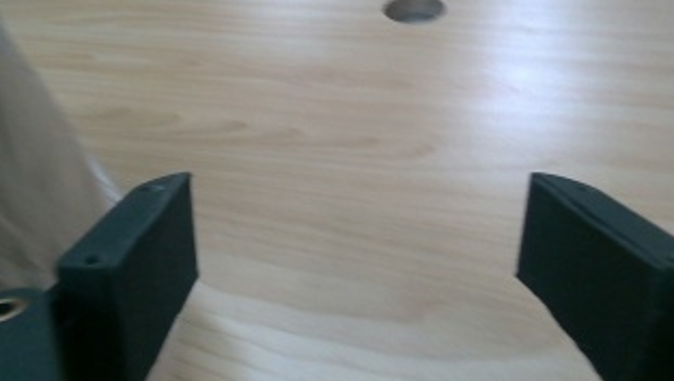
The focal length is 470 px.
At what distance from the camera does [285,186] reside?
0.262 meters

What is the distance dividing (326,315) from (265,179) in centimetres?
9.2

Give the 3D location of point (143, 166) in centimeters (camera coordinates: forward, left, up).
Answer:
(28.2, 11.9, 1.5)

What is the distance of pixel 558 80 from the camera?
0.995ft

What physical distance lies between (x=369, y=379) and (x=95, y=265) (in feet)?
0.485

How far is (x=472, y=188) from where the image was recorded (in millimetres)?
249

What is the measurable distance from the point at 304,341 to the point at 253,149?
5.02 inches

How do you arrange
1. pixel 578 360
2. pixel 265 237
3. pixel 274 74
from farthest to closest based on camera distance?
1. pixel 274 74
2. pixel 265 237
3. pixel 578 360

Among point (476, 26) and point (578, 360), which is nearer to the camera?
point (578, 360)

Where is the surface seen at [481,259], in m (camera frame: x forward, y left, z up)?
(0.221, -0.067, -0.032)

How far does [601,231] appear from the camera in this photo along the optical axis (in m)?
0.074

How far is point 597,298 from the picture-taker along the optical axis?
0.076 meters

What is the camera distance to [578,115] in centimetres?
28.0

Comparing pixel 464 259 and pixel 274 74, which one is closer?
pixel 464 259

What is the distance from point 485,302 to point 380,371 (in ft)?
0.180

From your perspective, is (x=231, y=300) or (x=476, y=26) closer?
(x=231, y=300)

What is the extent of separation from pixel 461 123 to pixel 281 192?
0.383 ft

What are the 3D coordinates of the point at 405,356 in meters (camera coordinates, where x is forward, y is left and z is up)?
(0.194, -0.028, -0.067)

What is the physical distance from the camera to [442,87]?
309 millimetres

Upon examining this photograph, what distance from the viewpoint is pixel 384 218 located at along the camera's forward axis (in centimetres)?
24.1

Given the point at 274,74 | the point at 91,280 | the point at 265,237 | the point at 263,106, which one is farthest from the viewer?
the point at 274,74

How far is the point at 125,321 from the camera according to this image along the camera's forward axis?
6.7cm

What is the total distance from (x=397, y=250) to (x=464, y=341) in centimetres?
5.1
